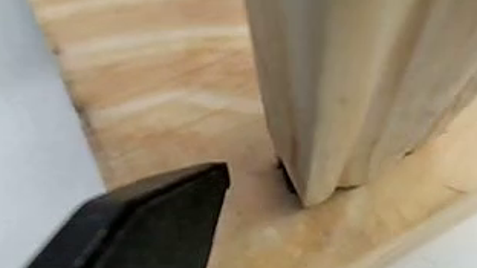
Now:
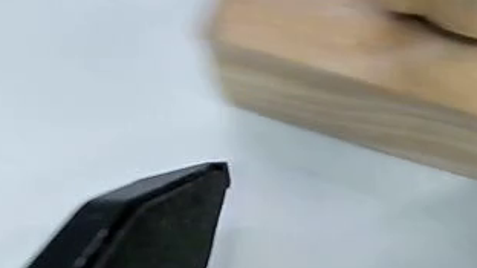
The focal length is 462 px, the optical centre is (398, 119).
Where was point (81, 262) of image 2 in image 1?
on the gripper
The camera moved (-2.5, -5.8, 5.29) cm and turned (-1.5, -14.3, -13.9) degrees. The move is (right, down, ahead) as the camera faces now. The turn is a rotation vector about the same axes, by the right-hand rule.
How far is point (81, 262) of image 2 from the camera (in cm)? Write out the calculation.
Match in image 1: it moves with the camera, so can't triangulate
Depth ≈ 6.0 cm
